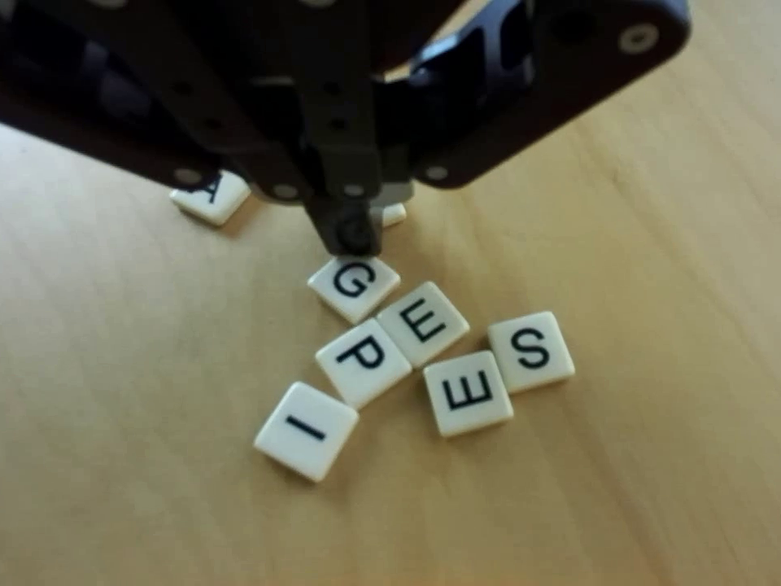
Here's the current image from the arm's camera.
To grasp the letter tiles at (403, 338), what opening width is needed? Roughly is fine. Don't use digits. Two centimetres
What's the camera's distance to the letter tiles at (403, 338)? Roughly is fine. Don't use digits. Sixteen centimetres
